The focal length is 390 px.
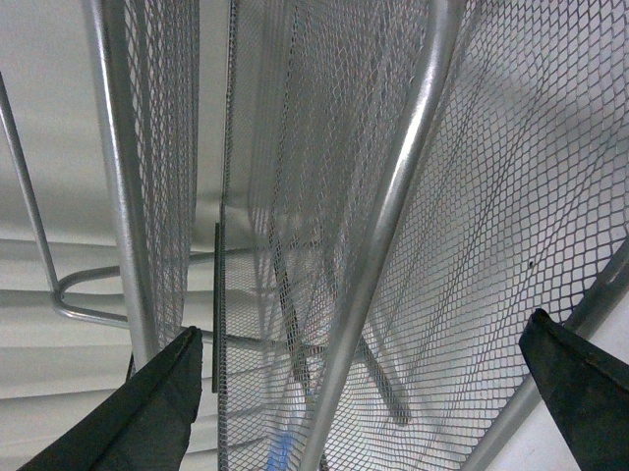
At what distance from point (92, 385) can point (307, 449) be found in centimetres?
51.9

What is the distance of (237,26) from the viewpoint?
31.9 centimetres

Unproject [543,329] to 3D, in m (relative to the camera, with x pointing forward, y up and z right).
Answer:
(0.092, -0.021, 0.054)

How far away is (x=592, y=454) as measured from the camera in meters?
0.080

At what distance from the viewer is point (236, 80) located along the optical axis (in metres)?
0.353

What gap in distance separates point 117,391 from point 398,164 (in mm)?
73

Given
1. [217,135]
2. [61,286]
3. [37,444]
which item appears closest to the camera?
[61,286]

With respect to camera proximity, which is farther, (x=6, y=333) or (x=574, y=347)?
(x=6, y=333)

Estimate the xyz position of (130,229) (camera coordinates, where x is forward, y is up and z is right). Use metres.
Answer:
(0.100, 0.003, -0.047)

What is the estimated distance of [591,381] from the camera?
78mm

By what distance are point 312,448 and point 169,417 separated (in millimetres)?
63

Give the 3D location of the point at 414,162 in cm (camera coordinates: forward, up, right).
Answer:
(8.4, 1.7, 2.1)

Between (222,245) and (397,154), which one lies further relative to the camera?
(222,245)

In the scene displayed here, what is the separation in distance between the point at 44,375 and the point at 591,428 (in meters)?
0.588

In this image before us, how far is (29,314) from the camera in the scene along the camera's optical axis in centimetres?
43.4

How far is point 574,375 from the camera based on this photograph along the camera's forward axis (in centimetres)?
8.3

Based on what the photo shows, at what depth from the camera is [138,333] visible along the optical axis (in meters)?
0.114

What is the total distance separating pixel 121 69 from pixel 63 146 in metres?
0.344

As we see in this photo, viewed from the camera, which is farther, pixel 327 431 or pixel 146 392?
pixel 327 431

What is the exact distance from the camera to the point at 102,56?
7.9cm

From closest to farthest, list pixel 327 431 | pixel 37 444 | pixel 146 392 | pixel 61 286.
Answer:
pixel 146 392 < pixel 327 431 < pixel 61 286 < pixel 37 444

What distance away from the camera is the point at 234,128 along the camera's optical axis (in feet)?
1.254

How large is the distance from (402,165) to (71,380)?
1.917 feet
